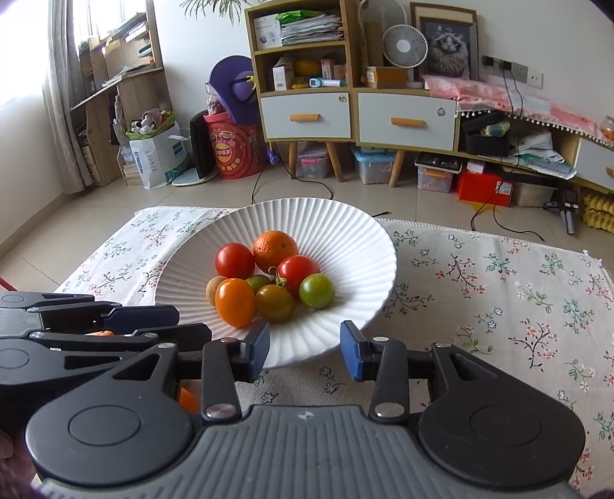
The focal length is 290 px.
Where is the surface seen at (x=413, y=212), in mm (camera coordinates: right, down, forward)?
(392, -174, 965)

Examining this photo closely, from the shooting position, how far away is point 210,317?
0.734ft

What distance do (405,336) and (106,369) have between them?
0.678 feet

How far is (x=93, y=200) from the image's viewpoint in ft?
5.17

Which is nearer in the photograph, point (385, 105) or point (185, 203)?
point (385, 105)

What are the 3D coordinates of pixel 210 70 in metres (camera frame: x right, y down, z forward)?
(-0.505, -1.019, 1.218)

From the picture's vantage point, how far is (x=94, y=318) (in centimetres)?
14.4

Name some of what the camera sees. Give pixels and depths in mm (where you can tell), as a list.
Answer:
- bookshelf (115, 77): 1117 mm
- pale tiled floor (115, 204): 1426 mm
- curtained window (58, 46)

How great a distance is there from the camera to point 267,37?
86.0cm

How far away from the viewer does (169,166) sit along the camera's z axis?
142.8 centimetres

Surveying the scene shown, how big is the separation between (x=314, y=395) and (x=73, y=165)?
2331mm

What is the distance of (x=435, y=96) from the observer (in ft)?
2.62

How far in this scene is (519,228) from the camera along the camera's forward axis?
2.708 feet

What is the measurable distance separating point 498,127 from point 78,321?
113.8 centimetres

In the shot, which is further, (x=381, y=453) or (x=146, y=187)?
(x=146, y=187)

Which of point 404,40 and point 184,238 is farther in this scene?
point 404,40

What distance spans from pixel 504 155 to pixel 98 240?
1.79m

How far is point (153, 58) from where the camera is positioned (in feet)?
4.13
